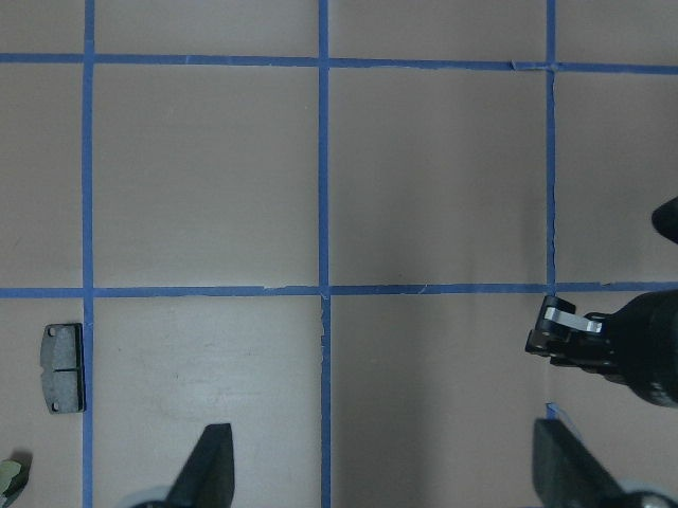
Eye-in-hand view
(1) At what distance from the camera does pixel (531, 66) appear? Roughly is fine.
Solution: I'd estimate 53 cm.
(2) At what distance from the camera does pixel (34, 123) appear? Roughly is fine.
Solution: I'd estimate 49 cm.
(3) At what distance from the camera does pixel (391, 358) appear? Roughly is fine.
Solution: I'd estimate 51 cm.
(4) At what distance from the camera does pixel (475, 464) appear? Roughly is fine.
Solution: I'd estimate 52 cm.
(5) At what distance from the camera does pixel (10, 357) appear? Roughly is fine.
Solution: I'd estimate 49 cm.
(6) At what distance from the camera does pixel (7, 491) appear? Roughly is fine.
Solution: I'd estimate 46 cm.
